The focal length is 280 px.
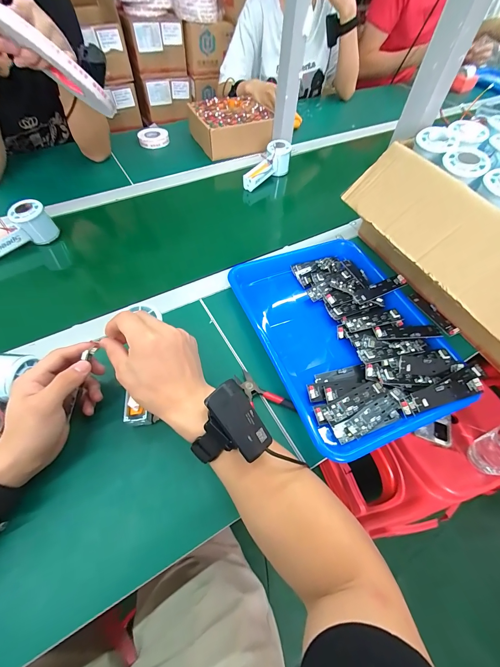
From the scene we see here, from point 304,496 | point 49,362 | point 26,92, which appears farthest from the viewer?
point 26,92

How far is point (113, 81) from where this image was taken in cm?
127.9

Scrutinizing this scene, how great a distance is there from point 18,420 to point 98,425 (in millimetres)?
89

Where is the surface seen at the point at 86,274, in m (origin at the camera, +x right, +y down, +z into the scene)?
(-0.489, -0.176, 0.842)

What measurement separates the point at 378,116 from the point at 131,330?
1.436m

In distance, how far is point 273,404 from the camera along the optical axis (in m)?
0.370

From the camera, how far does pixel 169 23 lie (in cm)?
120.8

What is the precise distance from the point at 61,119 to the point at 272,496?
0.970 metres

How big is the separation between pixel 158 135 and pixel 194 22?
2.792 feet

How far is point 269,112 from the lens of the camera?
752mm

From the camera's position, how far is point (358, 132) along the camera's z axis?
2.841ft

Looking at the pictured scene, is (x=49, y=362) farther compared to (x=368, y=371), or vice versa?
(x=368, y=371)

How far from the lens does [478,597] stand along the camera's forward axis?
0.828 meters

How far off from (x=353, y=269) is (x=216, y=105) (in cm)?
61.8

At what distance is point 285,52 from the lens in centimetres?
58.8

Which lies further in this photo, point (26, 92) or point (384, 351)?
point (26, 92)

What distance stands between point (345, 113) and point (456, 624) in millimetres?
1758

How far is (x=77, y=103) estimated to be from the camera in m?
0.532

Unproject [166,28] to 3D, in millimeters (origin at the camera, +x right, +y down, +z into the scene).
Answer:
(-362, -1315, 1213)

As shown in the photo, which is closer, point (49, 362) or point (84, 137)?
point (49, 362)

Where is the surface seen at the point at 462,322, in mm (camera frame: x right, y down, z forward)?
(327, -17, 433)

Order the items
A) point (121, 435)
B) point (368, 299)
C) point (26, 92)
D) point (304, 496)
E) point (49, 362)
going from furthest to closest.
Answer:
point (26, 92) → point (368, 299) → point (121, 435) → point (49, 362) → point (304, 496)

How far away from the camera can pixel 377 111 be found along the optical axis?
1.164m
